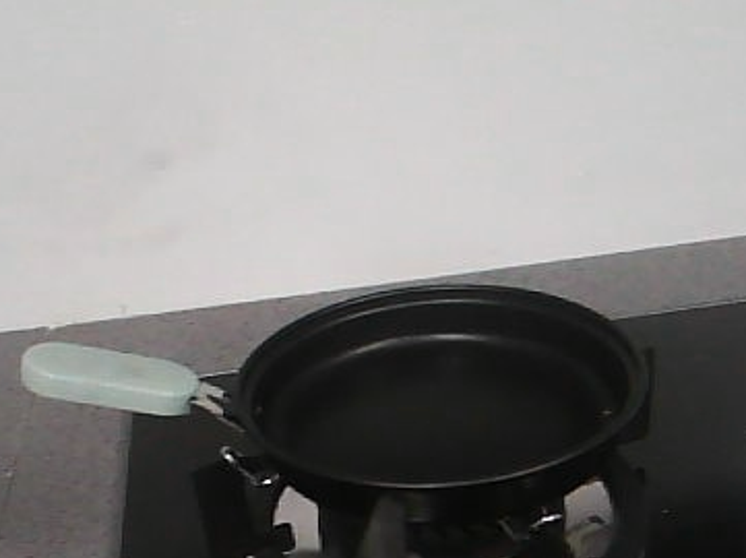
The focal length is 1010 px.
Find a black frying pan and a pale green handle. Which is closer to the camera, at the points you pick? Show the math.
Black frying pan: at (468, 399), depth: about 44.2 cm
Pale green handle: at (71, 373), depth: about 37.7 cm
Comparison: 37.7 < 44.2
Closer: pale green handle
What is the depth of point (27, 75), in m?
0.592
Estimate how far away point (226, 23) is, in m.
0.594
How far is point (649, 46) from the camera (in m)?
0.637
